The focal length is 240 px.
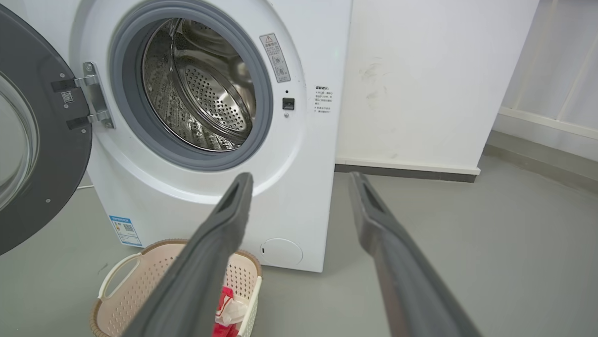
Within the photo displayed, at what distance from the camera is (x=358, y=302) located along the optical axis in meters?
0.624

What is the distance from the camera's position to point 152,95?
0.583 metres

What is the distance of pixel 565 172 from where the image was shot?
111.2cm

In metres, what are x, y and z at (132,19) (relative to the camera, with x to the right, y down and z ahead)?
(-0.301, -0.269, 0.425)

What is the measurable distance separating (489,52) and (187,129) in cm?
105.7

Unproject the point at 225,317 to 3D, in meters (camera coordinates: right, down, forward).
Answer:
(-0.154, 0.311, 0.504)

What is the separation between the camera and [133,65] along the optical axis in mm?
501

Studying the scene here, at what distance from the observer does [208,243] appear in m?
0.077

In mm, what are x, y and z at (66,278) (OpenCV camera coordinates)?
(-649, 308, 648)

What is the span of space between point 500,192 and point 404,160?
42.4 cm

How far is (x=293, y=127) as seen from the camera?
477 mm

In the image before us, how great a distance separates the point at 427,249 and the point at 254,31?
2.548ft

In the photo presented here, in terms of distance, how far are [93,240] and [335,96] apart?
0.890m

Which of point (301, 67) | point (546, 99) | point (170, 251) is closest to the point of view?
point (301, 67)

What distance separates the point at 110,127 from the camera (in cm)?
53.5

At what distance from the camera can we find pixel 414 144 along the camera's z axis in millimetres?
1055

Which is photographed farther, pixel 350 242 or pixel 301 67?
pixel 350 242

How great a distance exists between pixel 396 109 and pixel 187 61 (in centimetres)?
79.1

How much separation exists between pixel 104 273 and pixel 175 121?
477mm

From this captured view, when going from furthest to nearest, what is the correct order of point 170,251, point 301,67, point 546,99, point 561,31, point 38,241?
point 546,99, point 561,31, point 38,241, point 170,251, point 301,67

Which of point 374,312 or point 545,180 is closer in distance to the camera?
point 374,312

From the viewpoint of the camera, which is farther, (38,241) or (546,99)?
(546,99)

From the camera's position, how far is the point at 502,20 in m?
0.794
